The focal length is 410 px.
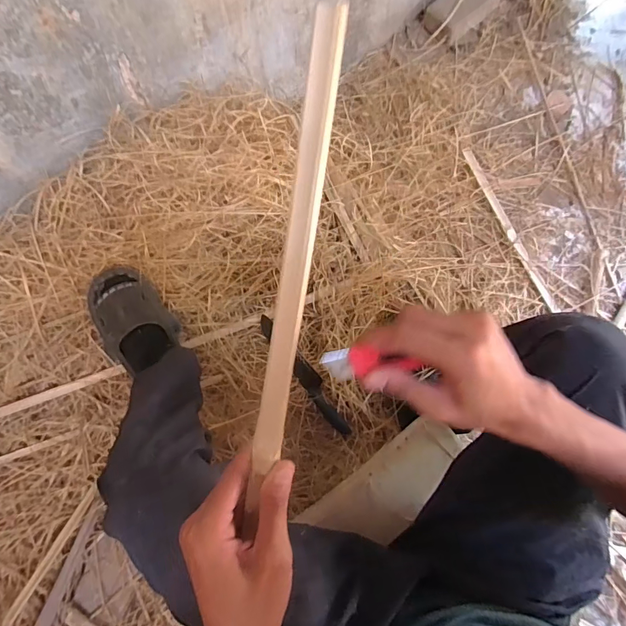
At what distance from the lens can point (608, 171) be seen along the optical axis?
41.94 inches

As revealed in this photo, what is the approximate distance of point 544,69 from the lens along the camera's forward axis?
114.2cm

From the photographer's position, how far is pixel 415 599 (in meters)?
0.47

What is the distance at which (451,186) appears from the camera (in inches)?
40.14

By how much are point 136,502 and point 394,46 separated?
1.27 m

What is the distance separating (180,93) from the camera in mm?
845

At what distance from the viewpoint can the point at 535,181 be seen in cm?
105.9

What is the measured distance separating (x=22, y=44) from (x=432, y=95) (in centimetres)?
91.4

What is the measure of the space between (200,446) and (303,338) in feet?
1.58

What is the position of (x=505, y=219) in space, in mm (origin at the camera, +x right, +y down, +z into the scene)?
(469, -225, 1013)

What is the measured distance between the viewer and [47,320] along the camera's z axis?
2.729ft

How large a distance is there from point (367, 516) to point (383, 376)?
442 mm

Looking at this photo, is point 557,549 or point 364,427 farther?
point 364,427

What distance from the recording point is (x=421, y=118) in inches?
42.79

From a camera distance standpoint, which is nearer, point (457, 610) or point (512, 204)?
point (457, 610)

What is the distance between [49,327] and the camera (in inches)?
33.03

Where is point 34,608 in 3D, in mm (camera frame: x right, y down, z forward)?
(-557, 591, 795)

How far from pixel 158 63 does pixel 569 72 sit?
1068 millimetres

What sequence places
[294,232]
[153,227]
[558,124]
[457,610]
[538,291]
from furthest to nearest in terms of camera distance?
[558,124] → [538,291] → [153,227] → [457,610] → [294,232]

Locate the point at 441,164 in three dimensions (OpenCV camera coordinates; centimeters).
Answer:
(31.8, -36.8, 103.4)

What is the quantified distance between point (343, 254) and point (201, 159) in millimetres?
337

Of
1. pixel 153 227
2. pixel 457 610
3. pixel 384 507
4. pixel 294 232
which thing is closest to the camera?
pixel 294 232

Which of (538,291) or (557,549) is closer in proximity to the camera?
(557,549)
